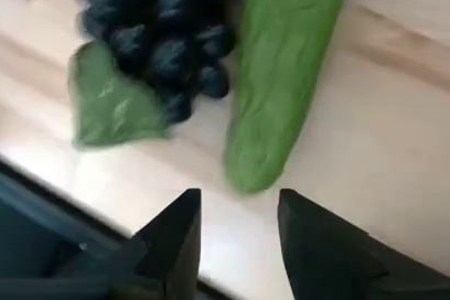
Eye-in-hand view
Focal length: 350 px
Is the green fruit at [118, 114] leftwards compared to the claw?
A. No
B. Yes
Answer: B.
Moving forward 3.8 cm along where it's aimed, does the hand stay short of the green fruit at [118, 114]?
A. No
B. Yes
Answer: B.
